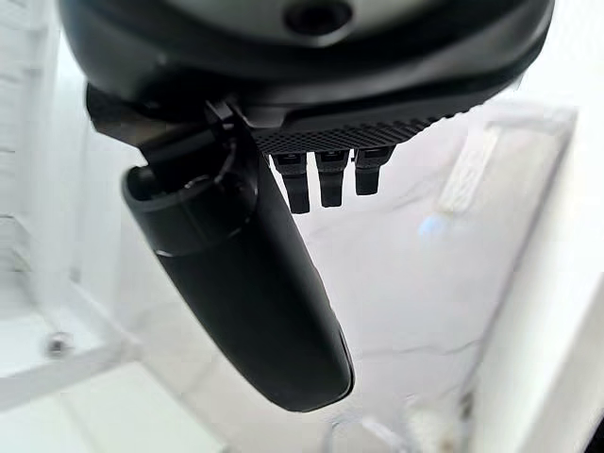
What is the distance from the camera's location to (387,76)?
46mm

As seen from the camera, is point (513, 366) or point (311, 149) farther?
point (513, 366)

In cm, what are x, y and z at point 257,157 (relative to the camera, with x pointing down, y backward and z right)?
(-1.8, -6.4, -1.0)

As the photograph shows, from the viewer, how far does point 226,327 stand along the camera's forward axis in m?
0.06

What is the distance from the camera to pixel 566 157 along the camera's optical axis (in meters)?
0.63

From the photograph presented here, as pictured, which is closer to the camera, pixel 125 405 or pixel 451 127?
pixel 451 127

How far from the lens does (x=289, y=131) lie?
0.07 meters

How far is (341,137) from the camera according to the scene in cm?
7.7

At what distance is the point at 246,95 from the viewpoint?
1.98 inches

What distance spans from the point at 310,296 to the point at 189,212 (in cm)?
3.7

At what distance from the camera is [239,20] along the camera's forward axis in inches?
1.48

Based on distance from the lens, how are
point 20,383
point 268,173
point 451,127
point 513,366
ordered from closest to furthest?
point 268,173
point 513,366
point 451,127
point 20,383

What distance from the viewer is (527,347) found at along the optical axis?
52.9cm

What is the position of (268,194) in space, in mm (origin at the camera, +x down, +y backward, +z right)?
(-9, -63, -7)

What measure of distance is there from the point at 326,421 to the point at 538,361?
2.274 ft

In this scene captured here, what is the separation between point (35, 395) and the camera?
3.654 feet

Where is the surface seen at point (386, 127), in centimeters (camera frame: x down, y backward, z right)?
(-2.5, -6.7, 2.0)

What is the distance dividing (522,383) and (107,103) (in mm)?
650

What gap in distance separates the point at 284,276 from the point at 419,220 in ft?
2.63

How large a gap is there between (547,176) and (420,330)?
48.4cm

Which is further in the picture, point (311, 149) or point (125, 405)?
point (125, 405)

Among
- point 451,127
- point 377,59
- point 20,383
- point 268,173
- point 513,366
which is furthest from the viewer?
point 20,383

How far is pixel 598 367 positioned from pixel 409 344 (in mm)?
576
